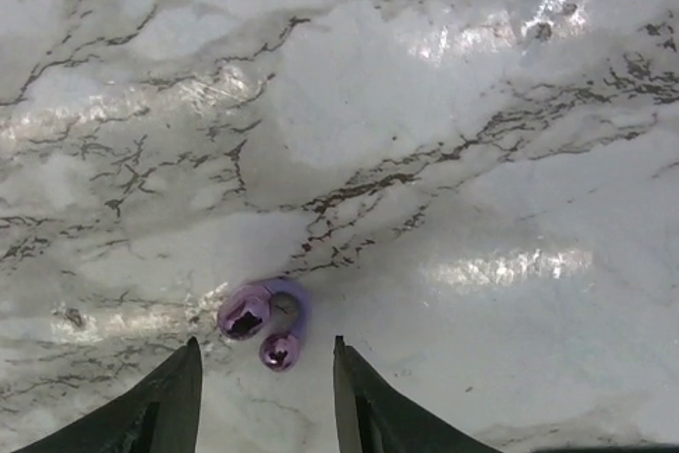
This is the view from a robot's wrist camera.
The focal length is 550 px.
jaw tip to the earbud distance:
0.021 metres.
